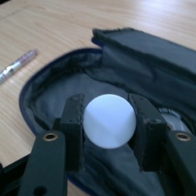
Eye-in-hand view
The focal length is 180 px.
How far off is the glue stick at (108, 121) from whoever took this picture?
3.5 inches.

Please tell me the depth of the open case at (180, 77) as seen from the camera.
6.6 inches.

Need the camera-distance difference: the surface at (8, 81) minus the surface at (17, 137).
2.3 inches.

From where this photo was taken, how far away is the surface at (176, 112)?
6.5 inches.

Checking: how far is the surface at (172, 149) from my camera right now?
2.6 inches.

What is the distance between the camera and the surface at (184, 93)?
6.7 inches.

How much is the distance from the surface at (176, 112) to the open case at (180, 77)?
1.3 inches.

Order the surface at (71, 15) and the surface at (86, 182) by distance to the camera: which is closest?
The surface at (86, 182).

